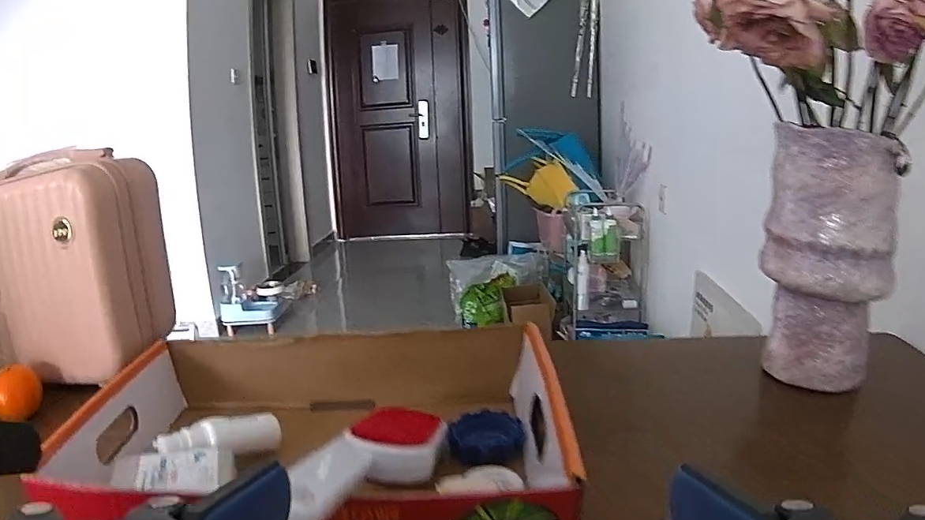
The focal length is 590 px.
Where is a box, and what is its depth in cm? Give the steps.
Location: (526, 305)
Endpoints: (504, 315), (555, 310)
Span in the image = sqrt((555 - 504)^2 + (315 - 310)^2) = 51 px
Real span ≈ 20.0 cm
Distance = focal length * real span / span in the image = 590 * 20.0 / 51 = 231.4 cm
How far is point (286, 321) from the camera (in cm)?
308.5
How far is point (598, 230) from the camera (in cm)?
190.0
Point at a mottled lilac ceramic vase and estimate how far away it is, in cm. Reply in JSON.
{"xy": [828, 252], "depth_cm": 43.7}
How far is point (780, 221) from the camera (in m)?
0.476
